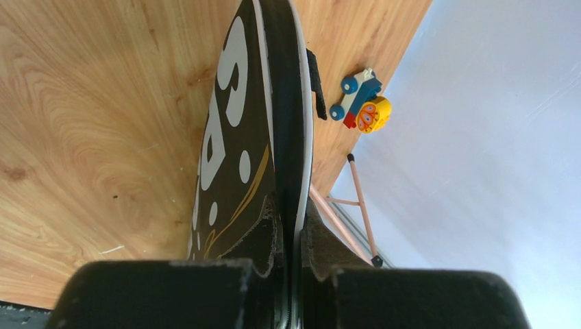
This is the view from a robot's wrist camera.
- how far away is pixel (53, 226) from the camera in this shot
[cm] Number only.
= 30.1
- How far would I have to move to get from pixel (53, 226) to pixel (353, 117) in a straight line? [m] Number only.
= 0.440
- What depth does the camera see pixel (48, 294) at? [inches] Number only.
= 15.2
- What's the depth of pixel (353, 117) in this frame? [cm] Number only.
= 52.0
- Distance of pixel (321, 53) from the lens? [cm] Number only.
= 38.9
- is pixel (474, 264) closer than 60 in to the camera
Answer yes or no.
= yes
